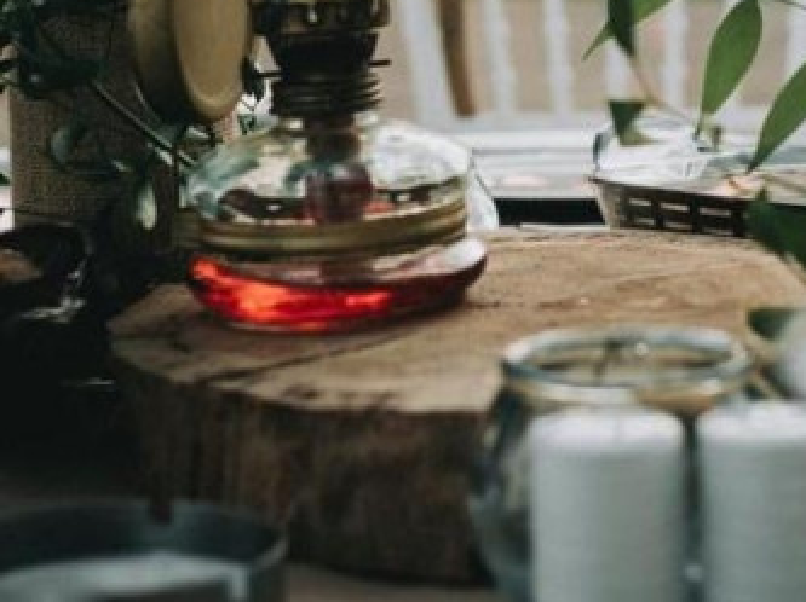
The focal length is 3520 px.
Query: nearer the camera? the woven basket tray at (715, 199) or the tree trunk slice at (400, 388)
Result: The tree trunk slice.
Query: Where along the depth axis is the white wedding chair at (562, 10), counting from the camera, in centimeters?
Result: 296.6 centimeters.
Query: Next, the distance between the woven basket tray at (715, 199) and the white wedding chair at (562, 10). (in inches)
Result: 54.4 inches.
